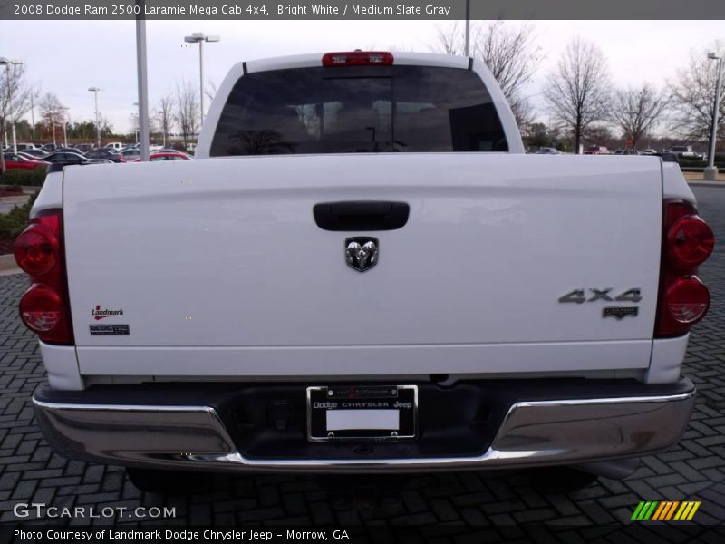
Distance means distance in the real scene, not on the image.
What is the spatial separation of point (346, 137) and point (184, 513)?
2.17m

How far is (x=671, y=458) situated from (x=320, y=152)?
8.55 ft

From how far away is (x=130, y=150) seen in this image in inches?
1745

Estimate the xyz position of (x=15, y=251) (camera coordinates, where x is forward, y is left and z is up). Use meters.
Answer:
(2.19, 1.15, 0.07)

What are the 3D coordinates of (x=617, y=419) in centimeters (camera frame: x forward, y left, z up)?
(217, -84, -48)

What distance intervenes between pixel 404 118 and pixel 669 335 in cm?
211

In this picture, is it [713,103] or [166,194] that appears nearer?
[166,194]

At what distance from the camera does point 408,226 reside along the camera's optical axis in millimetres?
2152

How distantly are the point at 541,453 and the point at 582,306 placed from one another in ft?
1.65

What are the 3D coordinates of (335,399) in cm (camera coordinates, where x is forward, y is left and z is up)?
(226, 9, -44)

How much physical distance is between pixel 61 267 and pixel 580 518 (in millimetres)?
2440

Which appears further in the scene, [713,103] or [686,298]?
[713,103]

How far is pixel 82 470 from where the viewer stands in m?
3.54

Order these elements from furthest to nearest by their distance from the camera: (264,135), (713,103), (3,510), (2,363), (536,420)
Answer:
(713,103), (2,363), (264,135), (3,510), (536,420)

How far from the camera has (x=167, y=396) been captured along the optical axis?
7.25 feet

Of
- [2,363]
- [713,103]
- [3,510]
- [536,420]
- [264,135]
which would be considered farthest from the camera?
[713,103]

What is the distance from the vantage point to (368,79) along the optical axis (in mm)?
3811

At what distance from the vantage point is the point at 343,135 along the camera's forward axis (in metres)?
3.82

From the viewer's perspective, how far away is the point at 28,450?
3.78 meters

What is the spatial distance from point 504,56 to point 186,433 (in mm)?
22814

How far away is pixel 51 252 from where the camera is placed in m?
2.21

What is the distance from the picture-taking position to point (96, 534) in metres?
2.91
